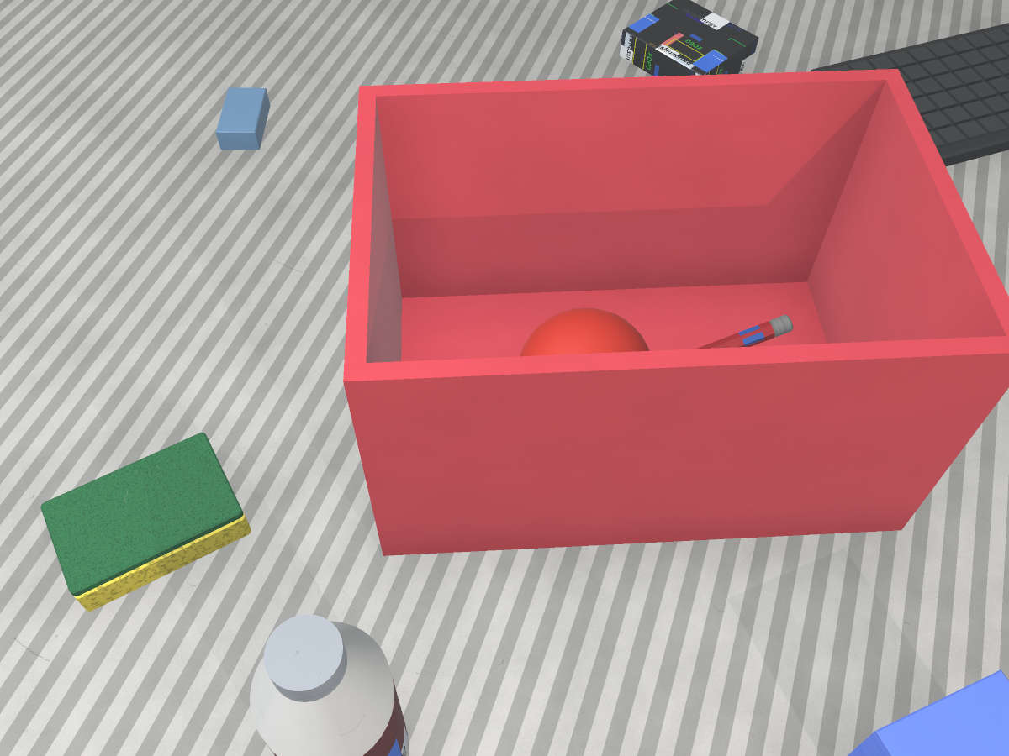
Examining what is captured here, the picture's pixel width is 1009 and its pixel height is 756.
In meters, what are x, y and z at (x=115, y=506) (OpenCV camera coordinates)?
(-0.216, 0.072, 0.526)

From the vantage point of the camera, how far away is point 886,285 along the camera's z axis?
1.751 feet

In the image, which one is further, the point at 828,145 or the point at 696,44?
the point at 696,44

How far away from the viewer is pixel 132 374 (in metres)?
0.613

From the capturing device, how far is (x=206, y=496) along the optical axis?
53.0 cm

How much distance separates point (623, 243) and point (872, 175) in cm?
15.5

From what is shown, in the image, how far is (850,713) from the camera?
48.8 cm

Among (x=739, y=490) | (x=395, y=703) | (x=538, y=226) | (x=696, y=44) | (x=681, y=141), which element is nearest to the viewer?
(x=395, y=703)

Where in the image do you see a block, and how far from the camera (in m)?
(243, 118), 0.735 m

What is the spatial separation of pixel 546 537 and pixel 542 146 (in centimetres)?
22.4

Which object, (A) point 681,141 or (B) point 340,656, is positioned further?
(A) point 681,141

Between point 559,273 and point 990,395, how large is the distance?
0.934 ft

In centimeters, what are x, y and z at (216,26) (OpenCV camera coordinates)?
(-25.5, -31.1, 83.7)

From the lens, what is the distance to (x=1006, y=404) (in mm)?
602

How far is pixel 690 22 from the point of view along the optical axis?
79.8cm

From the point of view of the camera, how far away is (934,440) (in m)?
0.469

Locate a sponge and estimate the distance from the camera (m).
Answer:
[143, 522], 0.520 m

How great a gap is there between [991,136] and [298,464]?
0.578 meters

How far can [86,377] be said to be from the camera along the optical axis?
0.611 m
